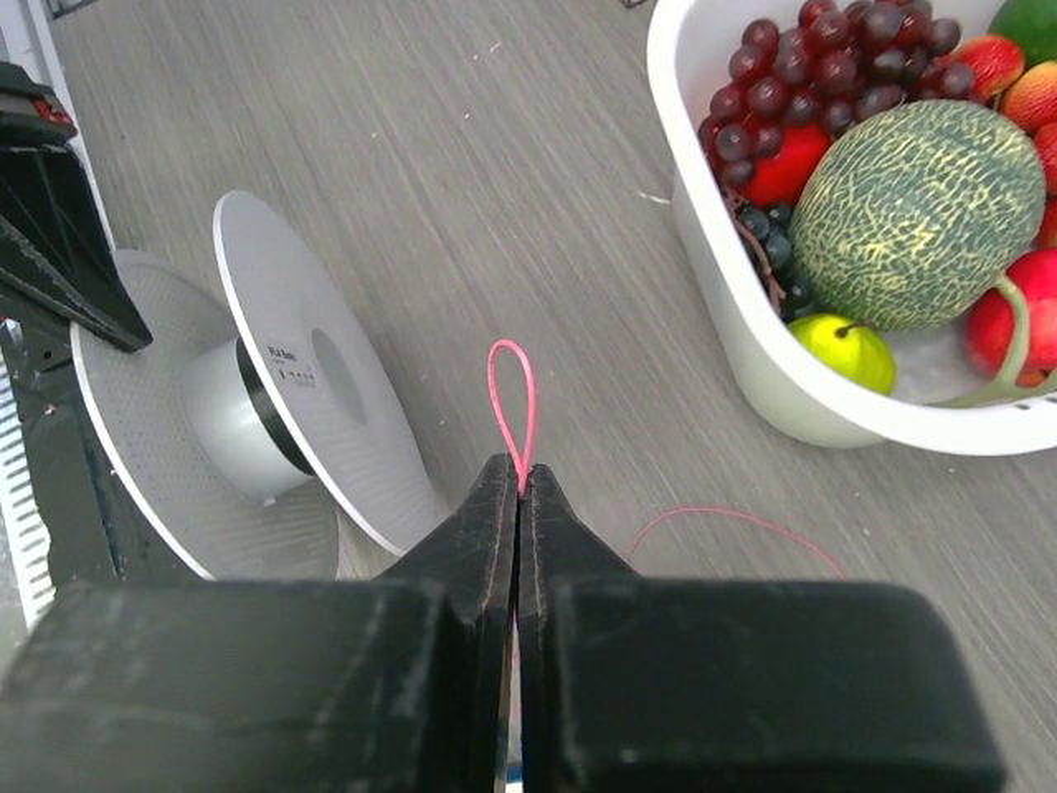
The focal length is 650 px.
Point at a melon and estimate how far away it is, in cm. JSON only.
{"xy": [933, 207], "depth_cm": 30.1}
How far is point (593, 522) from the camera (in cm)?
39.6
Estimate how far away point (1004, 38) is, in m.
0.378
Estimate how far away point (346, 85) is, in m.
0.514
